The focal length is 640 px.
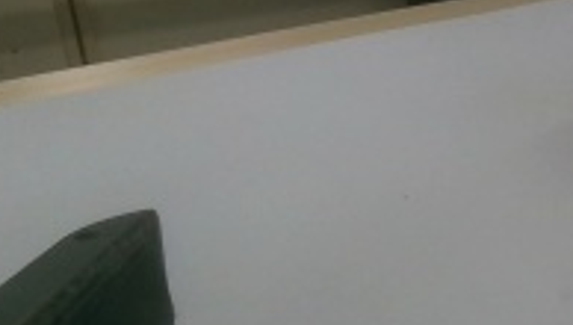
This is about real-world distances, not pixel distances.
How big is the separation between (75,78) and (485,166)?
0.938 feet

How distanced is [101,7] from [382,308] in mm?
1378

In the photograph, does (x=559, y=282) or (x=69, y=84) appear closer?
(x=559, y=282)

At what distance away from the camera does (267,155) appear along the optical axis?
32.7cm

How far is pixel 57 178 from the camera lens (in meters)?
0.317

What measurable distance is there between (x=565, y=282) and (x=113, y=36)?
1416mm

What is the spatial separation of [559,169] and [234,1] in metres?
1.415

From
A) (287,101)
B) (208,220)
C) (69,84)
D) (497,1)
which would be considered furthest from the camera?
(497,1)

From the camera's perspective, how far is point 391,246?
0.257m

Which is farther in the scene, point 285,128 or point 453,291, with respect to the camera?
point 285,128

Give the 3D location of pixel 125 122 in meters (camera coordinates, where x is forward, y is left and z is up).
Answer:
(0.366, 0.085, 0.021)

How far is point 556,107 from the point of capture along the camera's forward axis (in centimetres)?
36.5

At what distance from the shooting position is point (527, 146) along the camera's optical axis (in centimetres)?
32.4

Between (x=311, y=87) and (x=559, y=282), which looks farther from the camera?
(x=311, y=87)

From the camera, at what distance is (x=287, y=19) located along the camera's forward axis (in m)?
1.734

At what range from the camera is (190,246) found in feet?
0.870

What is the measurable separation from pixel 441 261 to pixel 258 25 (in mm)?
1505

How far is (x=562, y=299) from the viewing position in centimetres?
22.1

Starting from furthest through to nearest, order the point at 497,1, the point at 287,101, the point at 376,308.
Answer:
the point at 497,1, the point at 287,101, the point at 376,308

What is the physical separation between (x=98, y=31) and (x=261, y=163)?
1.271 metres

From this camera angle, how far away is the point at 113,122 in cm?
36.6

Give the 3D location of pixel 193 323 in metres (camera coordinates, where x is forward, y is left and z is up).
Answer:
(0.225, 0.031, -0.055)

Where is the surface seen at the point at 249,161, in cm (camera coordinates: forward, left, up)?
(32.4, 1.7, 0.0)
